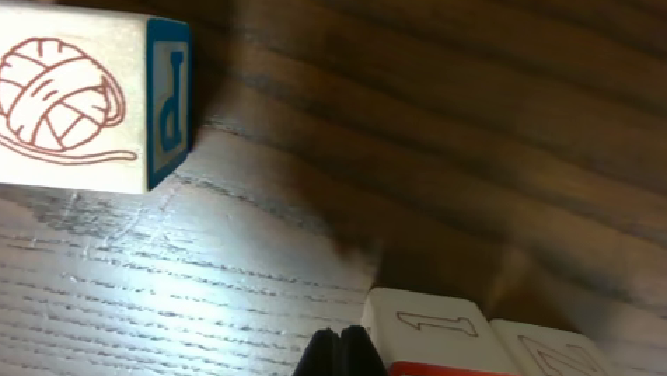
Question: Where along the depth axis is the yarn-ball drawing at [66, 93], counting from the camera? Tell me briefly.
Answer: The depth is 72 mm.

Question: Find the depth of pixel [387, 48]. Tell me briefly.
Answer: Looks like 102 mm.

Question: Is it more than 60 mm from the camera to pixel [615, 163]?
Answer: yes

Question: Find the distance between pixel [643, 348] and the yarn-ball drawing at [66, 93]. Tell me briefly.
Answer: The distance is about 156 mm.

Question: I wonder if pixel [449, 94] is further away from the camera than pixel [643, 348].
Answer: no

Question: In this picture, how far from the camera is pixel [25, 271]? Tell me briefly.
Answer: It's 112 mm away.

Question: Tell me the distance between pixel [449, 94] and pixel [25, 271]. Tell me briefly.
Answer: It comes to 112 mm.

